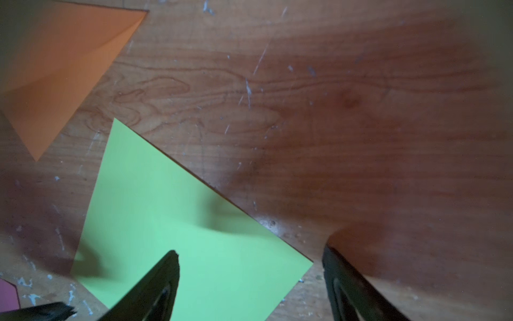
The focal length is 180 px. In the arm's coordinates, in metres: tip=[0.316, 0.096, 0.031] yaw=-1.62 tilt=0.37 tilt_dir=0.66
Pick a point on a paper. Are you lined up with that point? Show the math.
Paper: at (154, 212)
Where the gripper would land: (259, 238)
Gap right in the image ≈ -0.078 m
Gap up in the image ≈ 0.006 m
Image right, in the arm's axes = (cos(yaw), sin(yaw)) = (cos(-1.62), sin(-1.62)) = (-0.049, -0.999)
Image up, in the arm's axes = (-sin(yaw), cos(yaw)) = (0.999, -0.049)
Move = gap right · image right + gap up · image up = -0.078 · (-0.049, -0.999) + 0.006 · (0.999, -0.049) = (0.010, 0.078) m
Goal = tip + move = (0.316, 0.096) + (0.010, 0.078) = (0.326, 0.174) m
Distance to move = √(0.010² + 0.078²) = 0.079 m
Lined up (within 0.02 m)? 0.079 ≥ 0.02, so no
